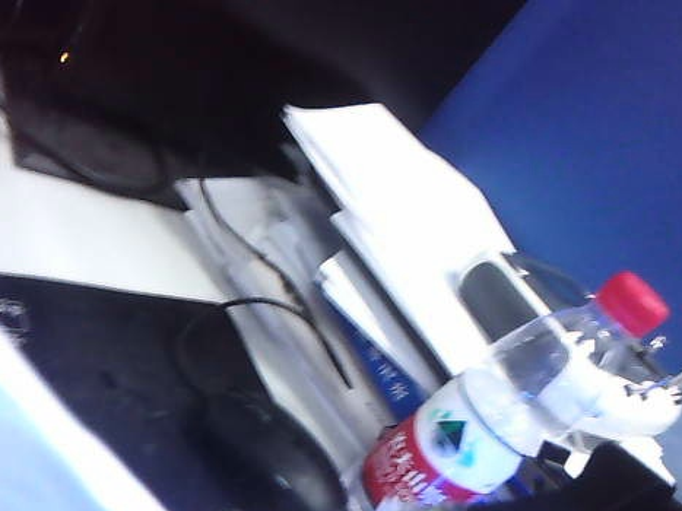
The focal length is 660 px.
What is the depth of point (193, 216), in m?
0.538
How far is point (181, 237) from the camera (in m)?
0.521
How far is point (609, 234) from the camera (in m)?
0.602
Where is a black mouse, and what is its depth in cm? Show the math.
Position in the image: (272, 466)
Opposite edges: (237, 503), (321, 447)
Span in pixels = sqrt((321 - 237)**2 + (503 - 447)**2) = 101 px
Real span ~ 5.9 cm
Depth = focal length * real span / span in pixels = 660 * 5.9 / 101 = 38.6 cm
